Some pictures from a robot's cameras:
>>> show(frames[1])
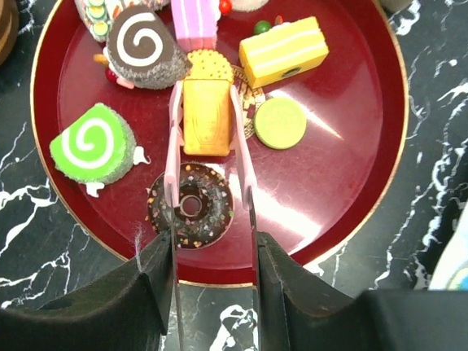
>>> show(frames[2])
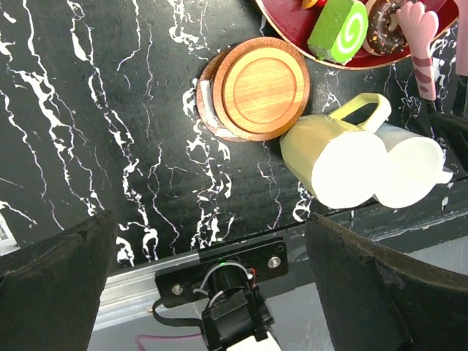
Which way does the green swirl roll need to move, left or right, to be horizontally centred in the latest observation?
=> left
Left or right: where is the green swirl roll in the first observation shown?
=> left
